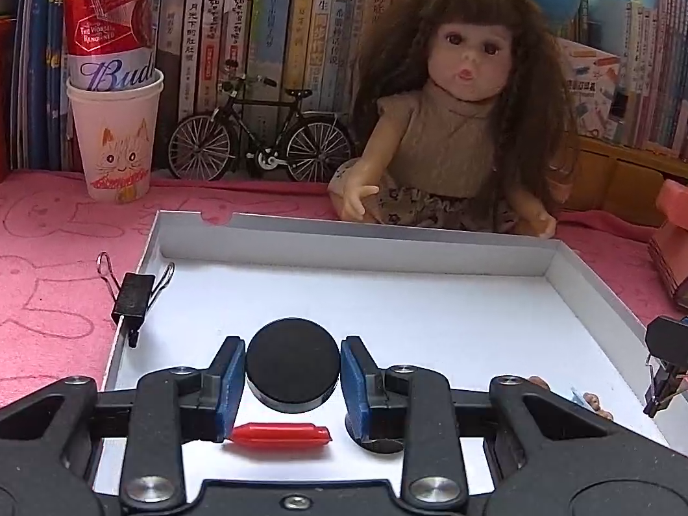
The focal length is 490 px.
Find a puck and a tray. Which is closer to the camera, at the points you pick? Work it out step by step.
Puck: pixel (293, 372), depth ≈ 15.0 cm
Tray: pixel (592, 291), depth ≈ 29.9 cm
Comparison: 15.0 < 29.9
Closer to the camera: puck
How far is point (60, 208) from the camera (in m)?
0.355
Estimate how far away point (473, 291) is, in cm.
32.2
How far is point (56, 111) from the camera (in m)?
0.382
